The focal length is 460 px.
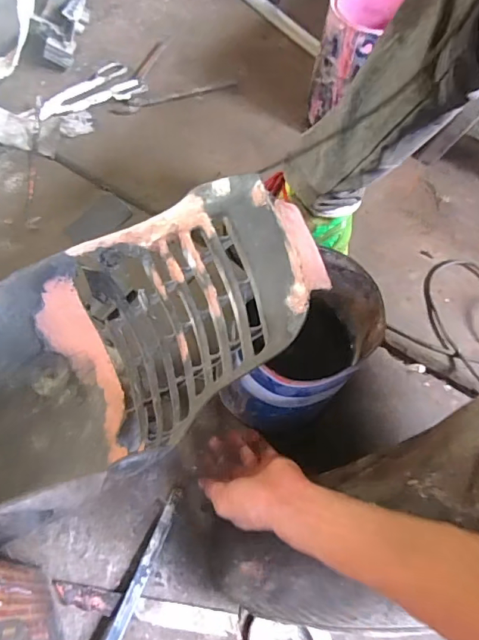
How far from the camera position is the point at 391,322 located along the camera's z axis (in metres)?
0.752

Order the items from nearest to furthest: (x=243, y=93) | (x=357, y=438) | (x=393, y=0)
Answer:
(x=357, y=438)
(x=393, y=0)
(x=243, y=93)

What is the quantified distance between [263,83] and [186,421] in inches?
30.37

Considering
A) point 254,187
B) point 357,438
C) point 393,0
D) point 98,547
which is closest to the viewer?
point 254,187

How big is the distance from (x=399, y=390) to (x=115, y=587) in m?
0.466

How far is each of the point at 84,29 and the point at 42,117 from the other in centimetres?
25.8

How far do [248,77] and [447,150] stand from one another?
1.318ft

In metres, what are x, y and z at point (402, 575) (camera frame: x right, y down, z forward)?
(0.113, 0.184, 0.328)

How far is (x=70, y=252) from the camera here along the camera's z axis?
1.789ft

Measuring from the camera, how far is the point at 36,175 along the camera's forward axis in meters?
0.839

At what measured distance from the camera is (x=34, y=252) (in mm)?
758

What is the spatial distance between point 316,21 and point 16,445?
1.098 metres

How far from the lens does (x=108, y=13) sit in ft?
3.535

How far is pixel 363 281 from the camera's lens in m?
0.553

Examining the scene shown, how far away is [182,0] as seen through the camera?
1137mm

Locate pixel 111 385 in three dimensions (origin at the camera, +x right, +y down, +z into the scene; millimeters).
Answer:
(-168, 87, 566)

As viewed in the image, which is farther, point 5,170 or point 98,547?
point 5,170

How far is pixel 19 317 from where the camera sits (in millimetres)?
568

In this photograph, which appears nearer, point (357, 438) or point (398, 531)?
point (398, 531)

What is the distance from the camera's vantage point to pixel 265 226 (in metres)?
0.473

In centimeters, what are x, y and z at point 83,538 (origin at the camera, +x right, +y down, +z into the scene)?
(-20.2, 28.3, 53.9)

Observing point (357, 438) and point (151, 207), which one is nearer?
point (357, 438)

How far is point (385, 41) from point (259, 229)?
0.234 meters
